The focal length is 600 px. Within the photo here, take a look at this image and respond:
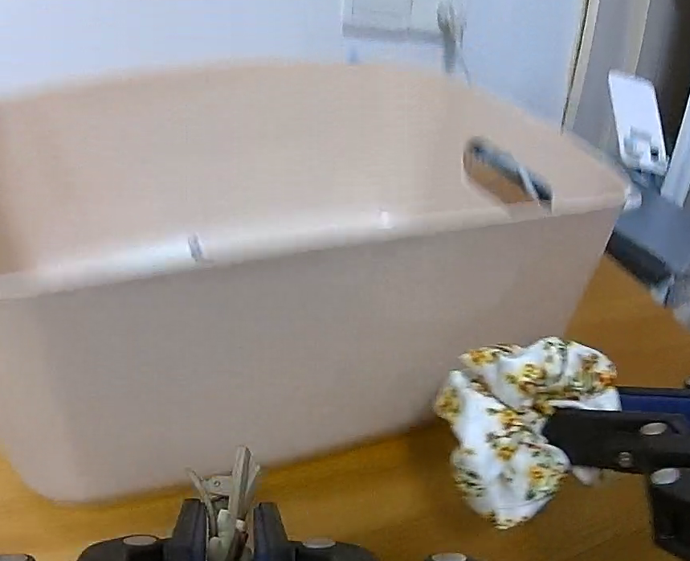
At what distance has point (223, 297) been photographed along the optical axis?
0.166m

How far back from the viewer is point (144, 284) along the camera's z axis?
0.152m

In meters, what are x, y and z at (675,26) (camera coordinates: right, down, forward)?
(0.560, -0.431, 0.820)

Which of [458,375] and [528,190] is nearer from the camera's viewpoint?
[458,375]

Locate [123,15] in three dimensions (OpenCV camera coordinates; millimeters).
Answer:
(-212, -280, 545)

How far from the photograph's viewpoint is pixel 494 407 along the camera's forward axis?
18.3 cm

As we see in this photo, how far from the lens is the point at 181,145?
34.3 centimetres

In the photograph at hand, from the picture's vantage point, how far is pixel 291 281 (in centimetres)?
17.4

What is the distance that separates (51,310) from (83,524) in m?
0.110

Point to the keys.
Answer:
(230, 490)

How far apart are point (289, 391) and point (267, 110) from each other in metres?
0.211

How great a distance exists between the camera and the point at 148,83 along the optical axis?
0.315 m

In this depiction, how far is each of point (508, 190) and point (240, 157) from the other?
163mm

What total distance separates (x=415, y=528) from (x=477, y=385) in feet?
0.253

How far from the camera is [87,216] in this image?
0.333 m

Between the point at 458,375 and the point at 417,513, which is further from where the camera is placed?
the point at 417,513

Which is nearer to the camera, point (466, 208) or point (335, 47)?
point (466, 208)

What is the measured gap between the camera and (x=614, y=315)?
0.391 meters
